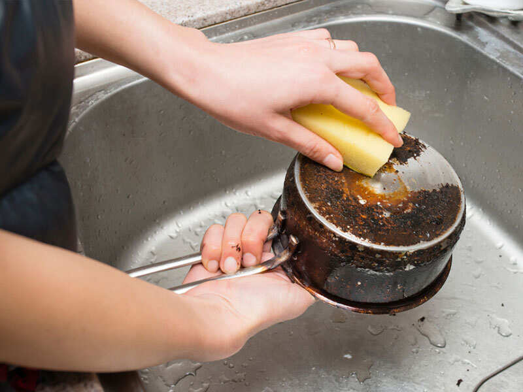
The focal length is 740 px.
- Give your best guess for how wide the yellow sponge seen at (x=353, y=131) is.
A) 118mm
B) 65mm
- B)
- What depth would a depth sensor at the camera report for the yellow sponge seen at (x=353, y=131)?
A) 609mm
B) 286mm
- A)
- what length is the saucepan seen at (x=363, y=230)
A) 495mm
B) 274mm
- B)
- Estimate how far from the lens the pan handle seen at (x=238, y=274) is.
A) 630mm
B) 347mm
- A)
